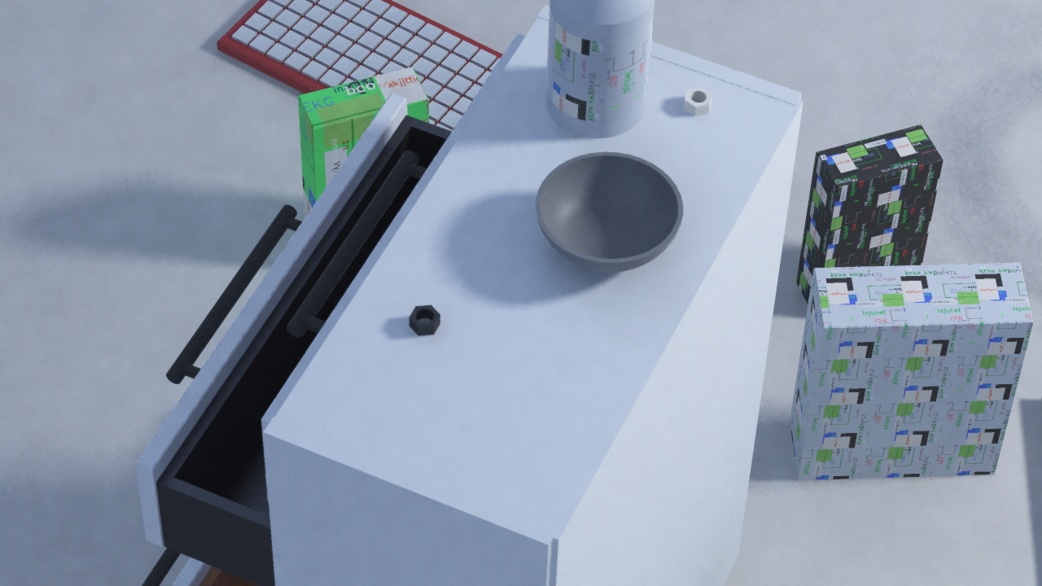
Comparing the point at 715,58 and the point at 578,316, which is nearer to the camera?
the point at 578,316

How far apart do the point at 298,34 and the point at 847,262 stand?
0.547 meters

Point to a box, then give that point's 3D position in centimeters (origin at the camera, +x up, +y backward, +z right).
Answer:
(908,369), at (-5.8, -212.3, 29.0)

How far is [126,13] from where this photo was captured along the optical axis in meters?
2.539

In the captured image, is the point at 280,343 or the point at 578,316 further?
the point at 280,343

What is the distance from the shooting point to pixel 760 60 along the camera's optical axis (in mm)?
2519

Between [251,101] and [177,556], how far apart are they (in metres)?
0.520

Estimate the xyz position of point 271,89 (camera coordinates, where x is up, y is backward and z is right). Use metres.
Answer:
(0.178, -2.483, -0.218)

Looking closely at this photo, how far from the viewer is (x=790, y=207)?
2.409m

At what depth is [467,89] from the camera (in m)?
2.469

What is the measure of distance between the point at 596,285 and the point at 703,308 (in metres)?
0.076

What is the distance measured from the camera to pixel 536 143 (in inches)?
69.41

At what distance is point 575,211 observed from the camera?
5.643 feet

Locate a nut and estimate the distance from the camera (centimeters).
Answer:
(699, 96), 178.7 centimeters

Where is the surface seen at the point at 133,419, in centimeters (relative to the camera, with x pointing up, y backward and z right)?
(-10.0, -224.9, -30.7)

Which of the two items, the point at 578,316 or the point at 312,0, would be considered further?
the point at 312,0

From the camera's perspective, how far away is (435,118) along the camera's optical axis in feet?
8.013

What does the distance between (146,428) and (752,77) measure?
67.1 cm

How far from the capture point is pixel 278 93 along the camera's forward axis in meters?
2.481
